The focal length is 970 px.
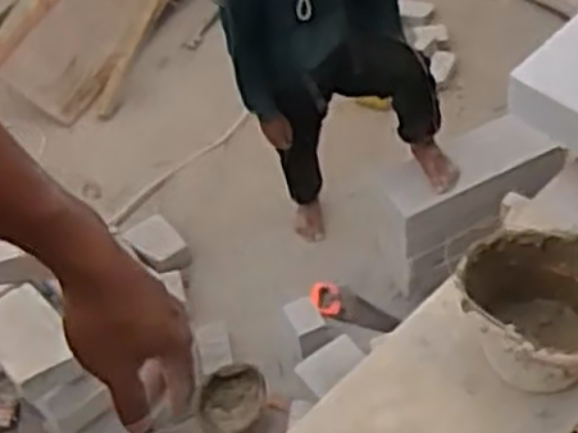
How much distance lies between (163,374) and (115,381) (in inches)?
2.77

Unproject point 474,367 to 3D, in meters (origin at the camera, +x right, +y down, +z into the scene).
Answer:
(0.297, 0.240, 1.516)

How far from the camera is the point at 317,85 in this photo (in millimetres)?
2939

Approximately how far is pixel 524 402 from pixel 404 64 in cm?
152.6

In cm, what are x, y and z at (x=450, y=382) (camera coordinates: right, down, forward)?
(25.9, 26.6, 152.0)

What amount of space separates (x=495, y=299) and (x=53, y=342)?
1.607 metres

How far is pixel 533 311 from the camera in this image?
1.550 metres

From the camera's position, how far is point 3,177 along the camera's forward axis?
19.61 inches

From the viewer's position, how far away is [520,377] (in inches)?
57.87

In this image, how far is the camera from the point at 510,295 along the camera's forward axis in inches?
60.93

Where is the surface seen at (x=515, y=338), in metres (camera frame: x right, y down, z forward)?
(0.321, 0.173, 1.346)

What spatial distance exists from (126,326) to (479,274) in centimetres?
100.3

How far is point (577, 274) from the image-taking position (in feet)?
4.859

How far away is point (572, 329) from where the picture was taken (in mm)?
1523

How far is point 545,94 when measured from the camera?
167.2 cm

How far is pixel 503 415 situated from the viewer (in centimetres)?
146.2
